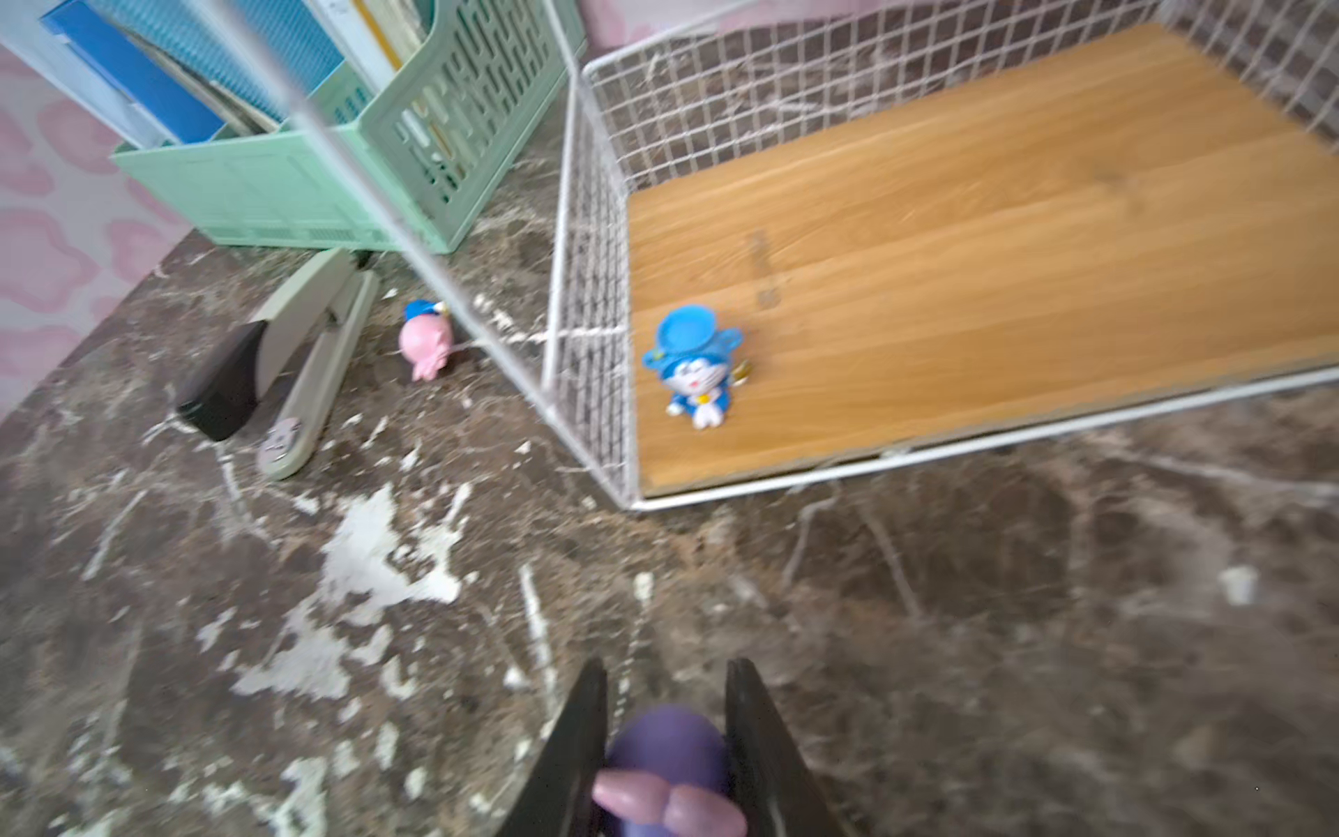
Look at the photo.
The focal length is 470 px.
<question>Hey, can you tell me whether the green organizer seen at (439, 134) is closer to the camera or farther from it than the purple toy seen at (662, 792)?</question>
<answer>farther</answer>
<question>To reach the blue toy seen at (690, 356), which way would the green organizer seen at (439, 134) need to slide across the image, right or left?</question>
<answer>right</answer>
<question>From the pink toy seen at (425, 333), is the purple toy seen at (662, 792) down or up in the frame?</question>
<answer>down</answer>
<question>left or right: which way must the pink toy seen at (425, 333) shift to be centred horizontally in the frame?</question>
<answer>right</answer>
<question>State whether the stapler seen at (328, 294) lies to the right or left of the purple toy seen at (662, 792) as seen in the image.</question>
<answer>left</answer>
